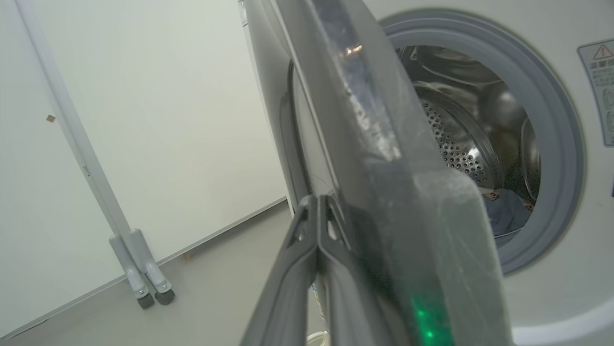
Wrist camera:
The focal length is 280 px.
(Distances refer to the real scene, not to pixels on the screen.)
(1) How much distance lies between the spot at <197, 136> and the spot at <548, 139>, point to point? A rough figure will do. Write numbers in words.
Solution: One hundred six centimetres.
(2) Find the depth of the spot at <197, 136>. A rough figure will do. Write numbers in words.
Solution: One hundred eight centimetres.
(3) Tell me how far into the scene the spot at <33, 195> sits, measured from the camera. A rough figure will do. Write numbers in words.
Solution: Eighty-five centimetres.
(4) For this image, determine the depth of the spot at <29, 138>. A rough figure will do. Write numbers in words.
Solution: Eighty-three centimetres.
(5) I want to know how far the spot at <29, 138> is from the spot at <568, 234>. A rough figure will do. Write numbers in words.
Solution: One hundred twenty-five centimetres.
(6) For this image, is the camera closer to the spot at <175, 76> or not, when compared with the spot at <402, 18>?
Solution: No.
